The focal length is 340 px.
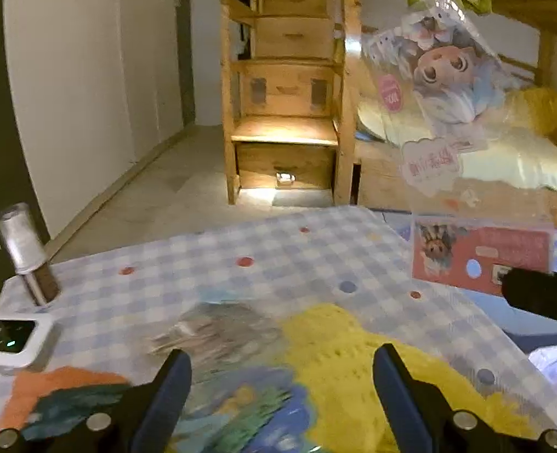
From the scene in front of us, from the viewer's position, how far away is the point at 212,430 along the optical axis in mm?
127

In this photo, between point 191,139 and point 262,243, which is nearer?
point 262,243

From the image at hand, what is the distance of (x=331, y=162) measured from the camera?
4.520 feet

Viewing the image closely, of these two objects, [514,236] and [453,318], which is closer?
[514,236]

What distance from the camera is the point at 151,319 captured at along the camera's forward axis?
24.3 centimetres

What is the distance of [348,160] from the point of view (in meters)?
1.231

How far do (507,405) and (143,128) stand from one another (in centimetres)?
195.6

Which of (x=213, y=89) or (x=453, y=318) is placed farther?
(x=213, y=89)

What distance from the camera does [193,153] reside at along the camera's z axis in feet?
6.495

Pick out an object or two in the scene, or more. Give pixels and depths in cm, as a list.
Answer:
- yellow knit [353, 368]: 15.2 cm

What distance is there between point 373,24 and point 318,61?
3.616 feet

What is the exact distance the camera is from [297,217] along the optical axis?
0.384 metres

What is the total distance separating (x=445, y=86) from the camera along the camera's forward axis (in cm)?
12.4

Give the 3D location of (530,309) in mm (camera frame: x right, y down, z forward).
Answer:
(109, 32, 113)

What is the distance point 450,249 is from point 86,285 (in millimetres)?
299

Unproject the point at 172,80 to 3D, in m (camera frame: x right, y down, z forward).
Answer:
(-0.698, -0.996, 2.050)

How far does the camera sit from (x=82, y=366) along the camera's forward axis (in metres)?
0.199

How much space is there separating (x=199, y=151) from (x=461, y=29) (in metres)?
2.011
